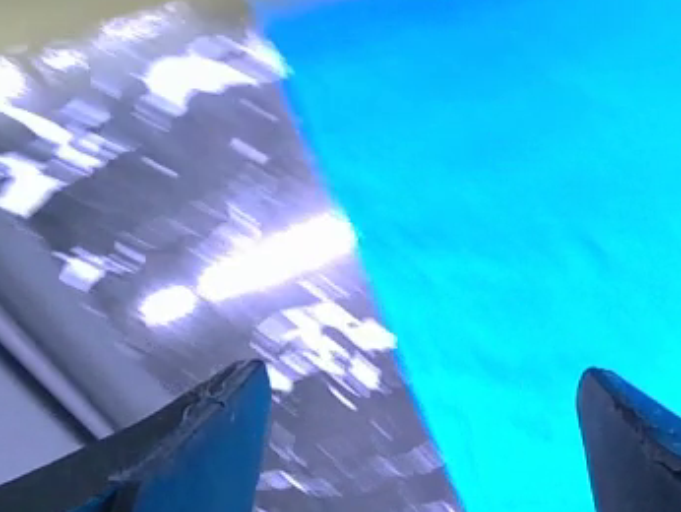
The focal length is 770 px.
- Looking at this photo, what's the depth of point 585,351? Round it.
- 13 inches
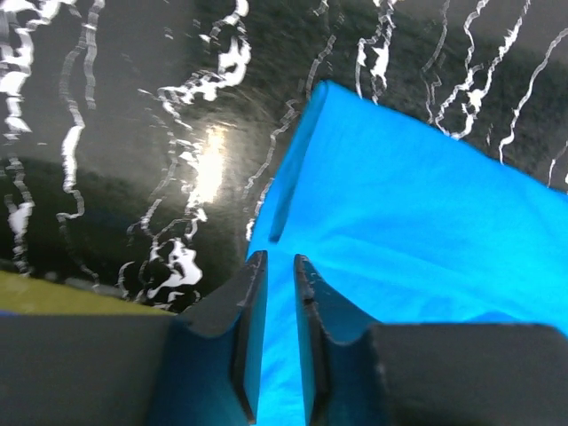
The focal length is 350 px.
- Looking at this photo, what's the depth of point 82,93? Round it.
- 9 inches
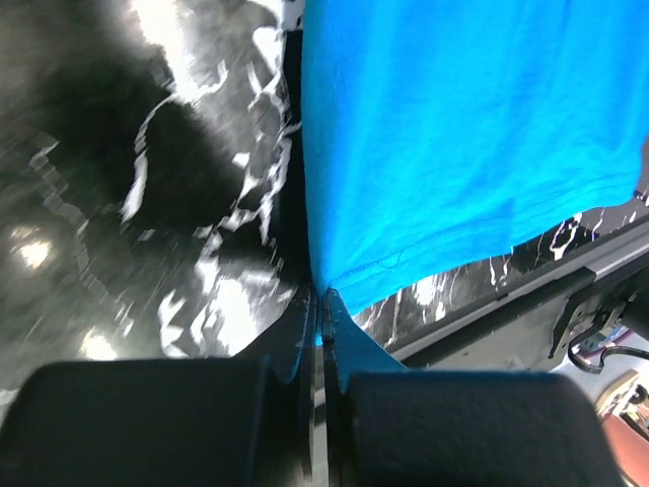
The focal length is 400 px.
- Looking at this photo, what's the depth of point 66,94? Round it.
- 4 inches
